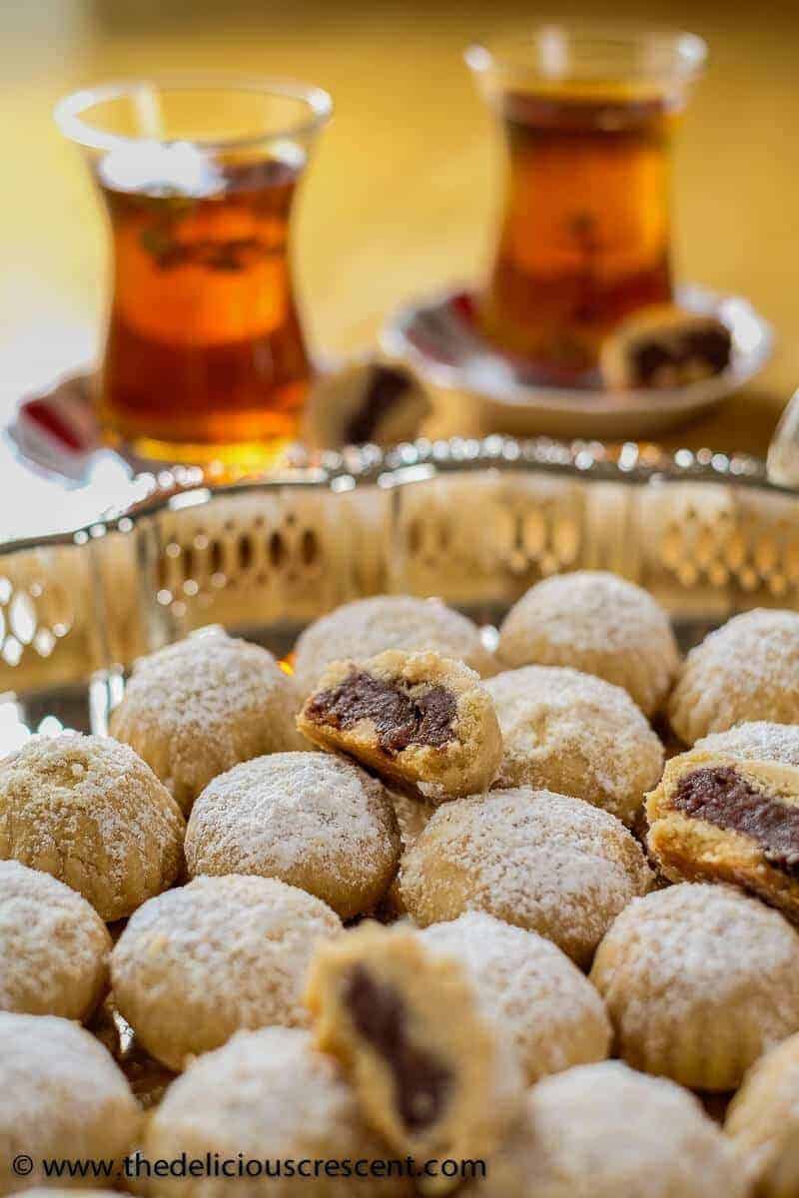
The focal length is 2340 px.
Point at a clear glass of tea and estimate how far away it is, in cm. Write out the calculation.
Pixel: (199, 263)
Edges: (192, 83), (206, 460)
Size in the image = √((206 − 192)² + (460 − 83)²) = 377 px
Physical size ≈ 9.5 cm
Distance from the camera = focal length × physical size ÷ size in the image = 2340 × 9.5 ÷ 377 = 59.0 cm
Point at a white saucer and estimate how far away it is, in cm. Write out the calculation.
Pixel: (568, 406)
Edges: (385, 345), (751, 377)
Size in the image = √((751 − 385)² + (377 − 345)²) = 367 px
Physical size ≈ 10.1 cm
Distance from the camera = focal length × physical size ÷ size in the image = 2340 × 10.1 ÷ 367 = 64.4 cm
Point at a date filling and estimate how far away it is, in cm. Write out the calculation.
Pixel: (398, 1049)
Edges: (355, 966), (434, 1120)
Size in the image = √((434 − 355)² + (1120 − 966)²) = 173 px
Physical size ≈ 2.5 cm
Distance from the camera = focal length × physical size ÷ size in the image = 2340 × 2.5 ÷ 173 = 33.8 cm
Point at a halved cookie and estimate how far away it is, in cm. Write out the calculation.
Pixel: (414, 1046)
Edges: (343, 938), (486, 1154)
Size in the image = √((486 − 343)² + (1154 − 938)²) = 259 px
Physical size ≈ 3.7 cm
Distance from the camera = focal length × physical size ÷ size in the image = 2340 × 3.7 ÷ 259 = 33.4 cm
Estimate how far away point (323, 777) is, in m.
0.427
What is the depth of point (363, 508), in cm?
52.6
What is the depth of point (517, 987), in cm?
37.5
